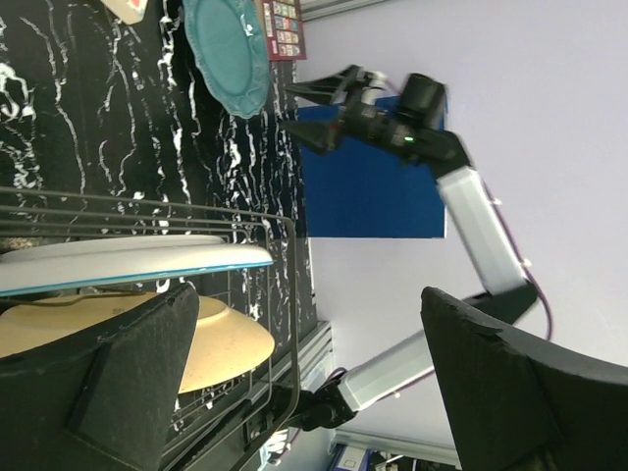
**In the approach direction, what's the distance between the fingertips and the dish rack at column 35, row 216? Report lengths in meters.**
0.132m

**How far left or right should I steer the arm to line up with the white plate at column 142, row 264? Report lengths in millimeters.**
80mm to the left

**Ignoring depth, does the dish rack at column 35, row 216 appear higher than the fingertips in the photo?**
Yep

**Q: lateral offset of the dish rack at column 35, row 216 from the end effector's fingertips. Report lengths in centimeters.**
22.9cm to the left

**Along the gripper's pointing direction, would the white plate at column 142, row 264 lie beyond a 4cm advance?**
Nope

